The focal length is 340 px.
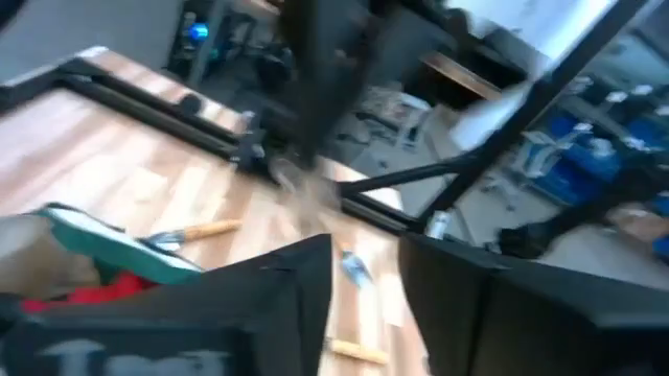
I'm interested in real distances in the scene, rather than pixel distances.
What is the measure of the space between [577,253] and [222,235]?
4.478 metres

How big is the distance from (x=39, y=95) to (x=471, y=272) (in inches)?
27.06

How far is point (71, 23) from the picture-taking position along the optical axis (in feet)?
7.025

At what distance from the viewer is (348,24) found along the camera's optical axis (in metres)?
0.147

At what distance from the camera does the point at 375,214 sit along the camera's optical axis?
744mm

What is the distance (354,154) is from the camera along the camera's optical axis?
2866mm

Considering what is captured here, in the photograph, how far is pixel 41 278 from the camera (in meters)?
0.286

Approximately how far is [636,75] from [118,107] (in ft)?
17.692

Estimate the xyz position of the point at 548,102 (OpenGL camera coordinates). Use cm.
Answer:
(35.4, 14.8, -56.1)

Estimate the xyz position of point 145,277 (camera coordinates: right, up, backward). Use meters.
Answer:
(-0.169, -0.076, -0.298)

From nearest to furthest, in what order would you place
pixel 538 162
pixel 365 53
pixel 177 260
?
pixel 365 53 < pixel 177 260 < pixel 538 162

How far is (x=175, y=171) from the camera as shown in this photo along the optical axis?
555 millimetres

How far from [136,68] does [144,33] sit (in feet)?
7.493

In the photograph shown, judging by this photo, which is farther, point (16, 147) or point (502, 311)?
point (16, 147)

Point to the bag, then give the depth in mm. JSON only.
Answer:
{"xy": [105, 245], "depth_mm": 291}

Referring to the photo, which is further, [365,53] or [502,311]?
[365,53]

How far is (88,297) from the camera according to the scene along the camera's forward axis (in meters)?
0.279

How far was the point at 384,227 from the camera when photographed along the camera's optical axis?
0.742m
